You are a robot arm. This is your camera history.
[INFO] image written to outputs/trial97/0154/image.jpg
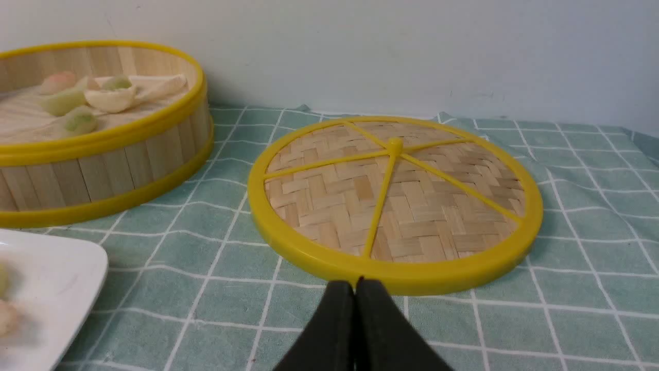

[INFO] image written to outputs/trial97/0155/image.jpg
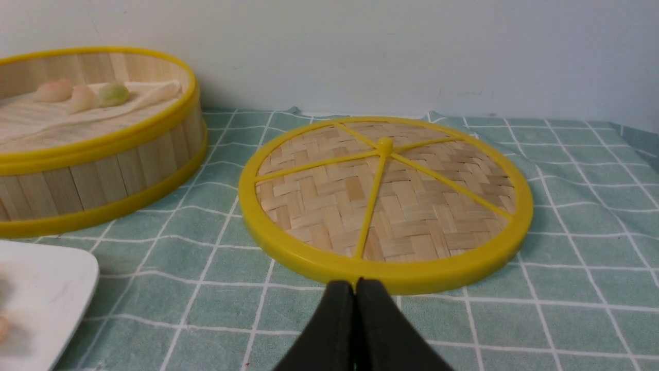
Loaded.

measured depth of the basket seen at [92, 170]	366 mm.
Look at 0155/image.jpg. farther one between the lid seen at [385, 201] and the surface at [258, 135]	The surface at [258, 135].
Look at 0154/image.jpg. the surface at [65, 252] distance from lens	324 mm.
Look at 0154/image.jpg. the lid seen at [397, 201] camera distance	367 mm.
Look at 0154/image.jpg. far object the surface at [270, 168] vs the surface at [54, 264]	The surface at [270, 168].
